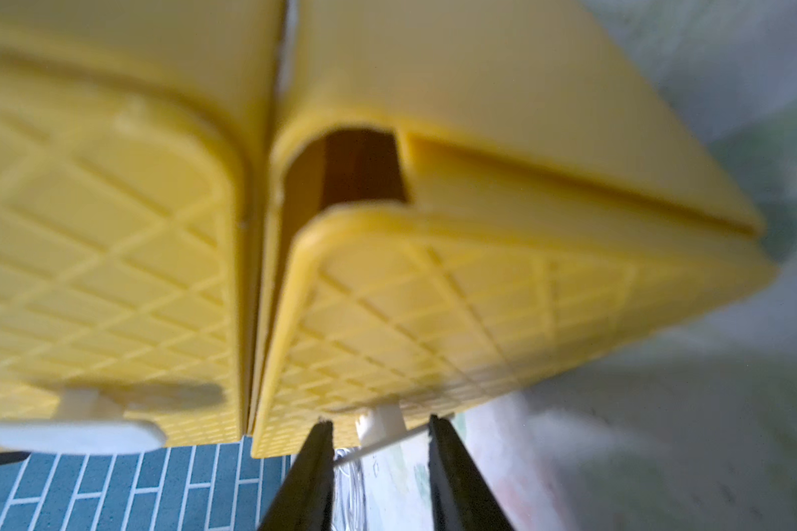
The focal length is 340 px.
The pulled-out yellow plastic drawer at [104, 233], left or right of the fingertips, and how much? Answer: 0.034 meters left
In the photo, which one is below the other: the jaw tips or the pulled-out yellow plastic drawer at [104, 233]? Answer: the jaw tips
